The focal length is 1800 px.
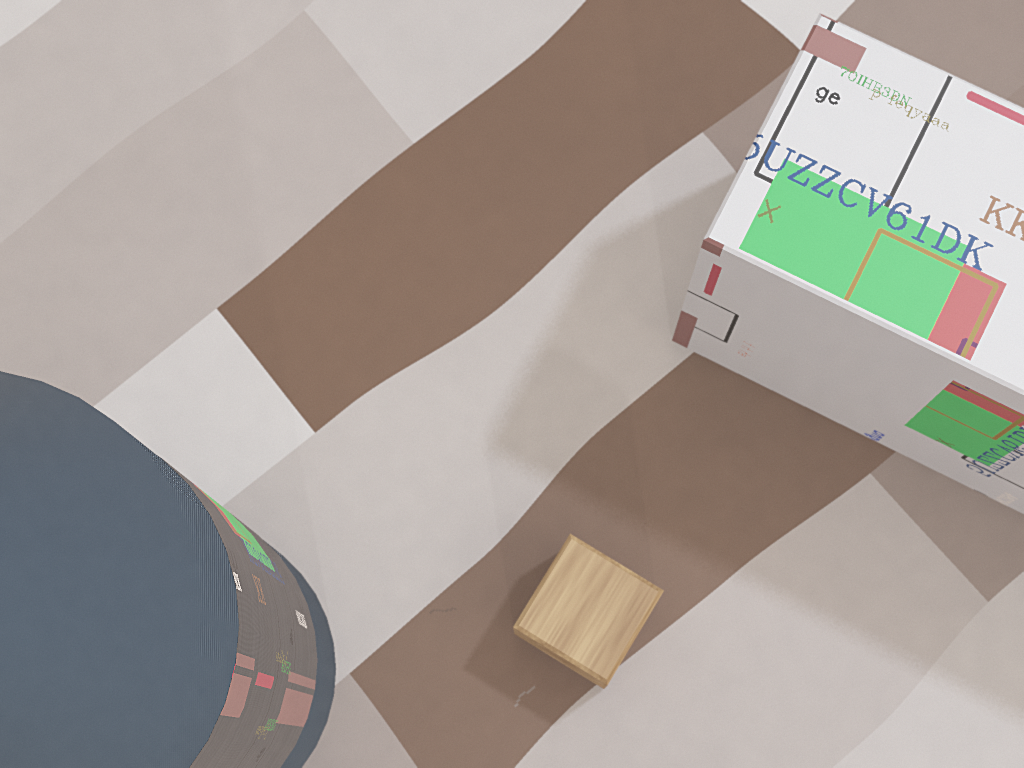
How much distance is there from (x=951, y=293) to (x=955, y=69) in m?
0.131

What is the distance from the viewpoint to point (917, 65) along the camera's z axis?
0.385 m

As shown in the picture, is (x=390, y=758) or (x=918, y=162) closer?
(x=918, y=162)

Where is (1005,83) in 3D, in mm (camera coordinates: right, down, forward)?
(132, -80, 483)

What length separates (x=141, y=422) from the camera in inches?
18.42

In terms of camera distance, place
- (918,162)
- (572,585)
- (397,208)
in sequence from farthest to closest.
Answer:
1. (397,208)
2. (572,585)
3. (918,162)

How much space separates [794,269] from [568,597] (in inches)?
4.07

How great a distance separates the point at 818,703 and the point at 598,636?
63 millimetres

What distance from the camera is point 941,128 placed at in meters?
0.382

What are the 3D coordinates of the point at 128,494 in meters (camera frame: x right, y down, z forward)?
(-0.056, 0.016, 0.265)

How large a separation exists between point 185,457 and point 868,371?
0.176 meters

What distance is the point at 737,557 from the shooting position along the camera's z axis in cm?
45.8

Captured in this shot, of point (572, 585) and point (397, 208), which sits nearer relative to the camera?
point (572, 585)

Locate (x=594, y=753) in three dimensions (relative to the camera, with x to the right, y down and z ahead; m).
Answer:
(0.021, 0.092, 0.449)

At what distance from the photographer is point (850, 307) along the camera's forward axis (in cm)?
37.4

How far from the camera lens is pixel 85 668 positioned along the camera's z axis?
248 mm

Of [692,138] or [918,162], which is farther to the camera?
[692,138]

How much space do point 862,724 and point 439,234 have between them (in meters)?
0.166

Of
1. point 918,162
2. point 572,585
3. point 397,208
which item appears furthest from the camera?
point 397,208

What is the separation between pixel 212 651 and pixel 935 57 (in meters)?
0.288

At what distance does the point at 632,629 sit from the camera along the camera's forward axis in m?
0.429

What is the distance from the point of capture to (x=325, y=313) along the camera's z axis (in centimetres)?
47.3

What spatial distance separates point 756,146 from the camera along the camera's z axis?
381 mm
